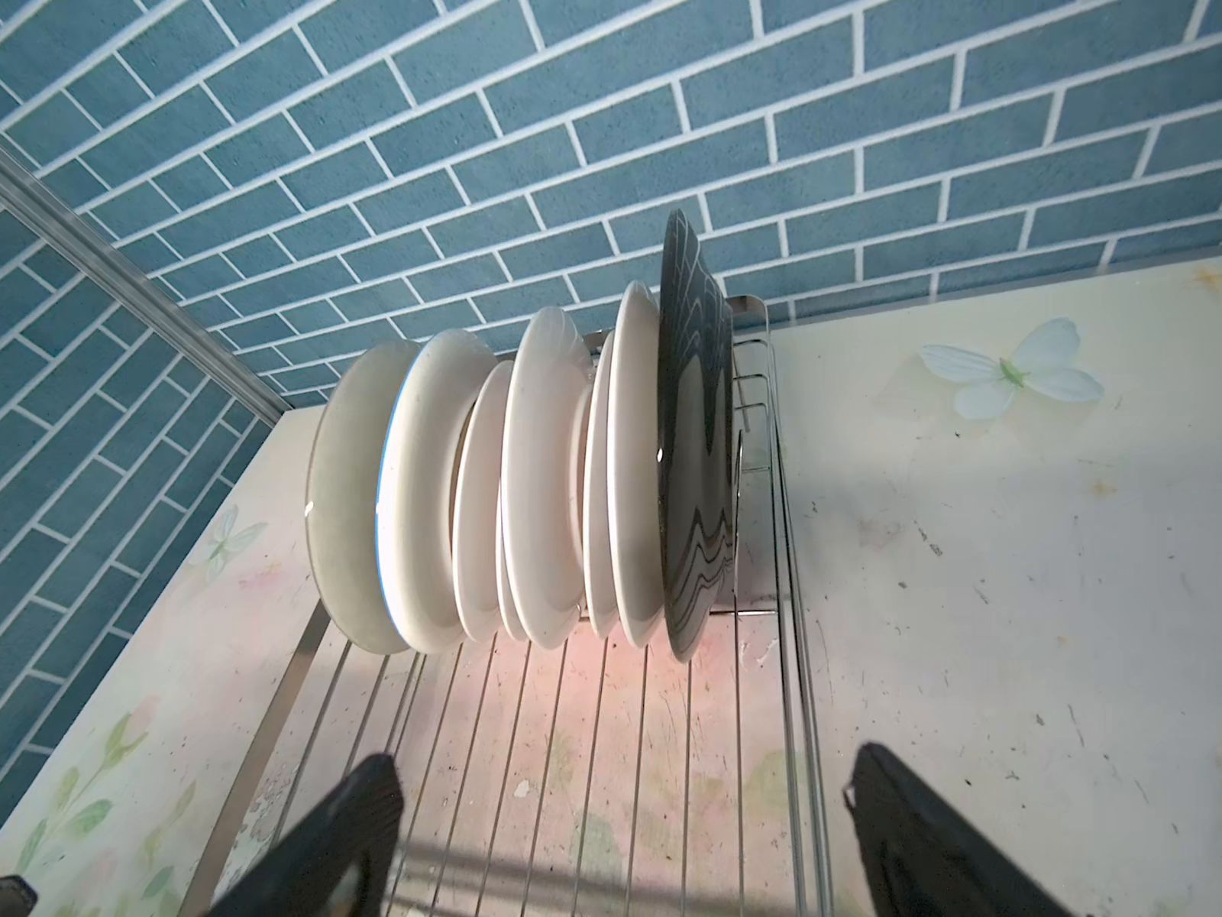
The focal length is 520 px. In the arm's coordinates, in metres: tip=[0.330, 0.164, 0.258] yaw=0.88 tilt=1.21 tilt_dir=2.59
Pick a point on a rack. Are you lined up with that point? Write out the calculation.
Rack: at (612, 781)
Where the gripper would land if lowered vertically: (780, 892)
Error right in the picture ≈ -0.093 m
Error up in the picture ≈ 0.058 m
Picture right, in the arm's axes = (cos(yaw), sin(yaw)) = (cos(0.88), sin(0.88)) = (0.637, 0.771)
Picture up, in the arm's axes = (-sin(yaw), cos(yaw)) = (-0.771, 0.637)
Move = error right × picture right + error up × picture up = -0.093 × (0.637, 0.771) + 0.058 × (-0.771, 0.637) = (-0.104, -0.035) m
Goal = tip + move = (0.330, 0.164) + (-0.104, -0.035) = (0.226, 0.129) m
Length of the move = √((-0.104)² + (-0.035)²) = 0.110 m
Lined up (within 0.02 m)? 0.110 ≥ 0.02, so no
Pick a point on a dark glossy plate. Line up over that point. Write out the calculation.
Dark glossy plate: at (693, 358)
Where the gripper would land if lowered vertically: (780, 892)
Error right in the picture ≈ 0.022 m, after correcting for the viewing angle (in raw pixels, the point is left of the landing spot)
Error up in the picture ≈ 0.166 m
Picture right, in the arm's axes = (cos(yaw), sin(yaw)) = (cos(0.88), sin(0.88)) = (0.637, 0.771)
Picture up, in the arm's axes = (-sin(yaw), cos(yaw)) = (-0.771, 0.637)
Move = error right × picture right + error up × picture up = 0.022 × (0.637, 0.771) + 0.166 × (-0.771, 0.637) = (-0.114, 0.123) m
Goal = tip + move = (0.330, 0.164) + (-0.114, 0.123) = (0.216, 0.287) m
Length of the move = √((-0.114)² + 0.123²) = 0.168 m
Lined up before the move (within 0.02 m)? 0.168 ≥ 0.02, so no
